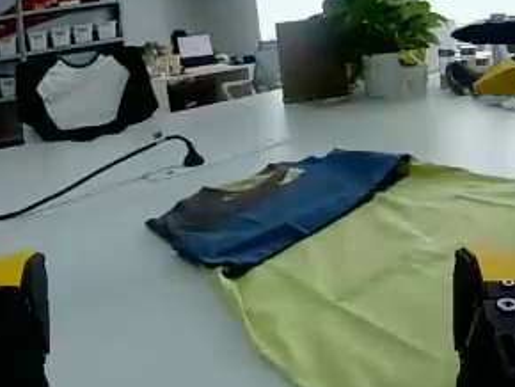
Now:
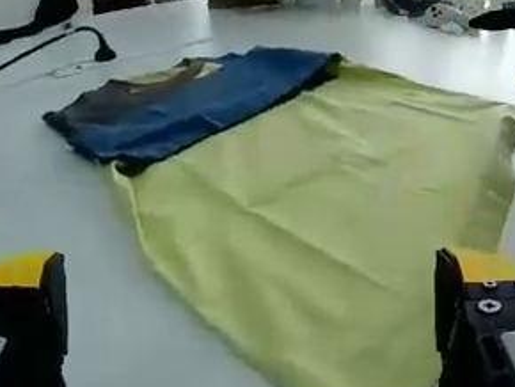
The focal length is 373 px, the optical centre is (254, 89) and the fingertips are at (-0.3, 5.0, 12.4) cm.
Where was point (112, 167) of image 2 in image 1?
[218, 272]
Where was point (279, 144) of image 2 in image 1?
[358, 247]
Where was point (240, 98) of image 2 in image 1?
[322, 204]
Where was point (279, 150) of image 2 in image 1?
[358, 252]
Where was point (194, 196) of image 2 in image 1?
[289, 294]
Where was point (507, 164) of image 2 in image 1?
out of view
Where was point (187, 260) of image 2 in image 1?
[286, 344]
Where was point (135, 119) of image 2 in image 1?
[232, 227]
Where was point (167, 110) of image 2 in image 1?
[259, 218]
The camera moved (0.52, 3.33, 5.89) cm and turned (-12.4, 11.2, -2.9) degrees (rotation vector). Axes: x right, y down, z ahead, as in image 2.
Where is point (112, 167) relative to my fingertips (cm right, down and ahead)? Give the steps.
In image 1: (218, 272)
Lens distortion: too large to triangulate
Estimated depth ≈ 24.5 cm
Right of the camera ≈ -9.9 cm
Down from the camera ≈ 5.5 cm
Offset = (right, down, depth) - fingertips = (-9.9, 5.5, 24.5) - (-0.3, 5.0, 12.4) = (-9.6, 0.5, 12.1) cm
Between the fingers? no
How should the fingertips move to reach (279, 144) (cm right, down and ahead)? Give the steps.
In image 1: (358, 247)
Lens distortion: too large to triangulate
Estimated depth ≈ 30.0 cm
Right of the camera = (x - centre x) · depth / focal length = (279 - 254) · 30.0 / 373 = 2.0 cm
Down from the camera = (y - centre y) · depth / focal length = (144 - 89) · 30.0 / 373 = 4.4 cm
Offset = (right, down, depth) - fingertips = (2.0, 4.4, 30.0) - (-0.3, 5.0, 12.4) = (2.3, -0.6, 17.6) cm
Between the fingers? no
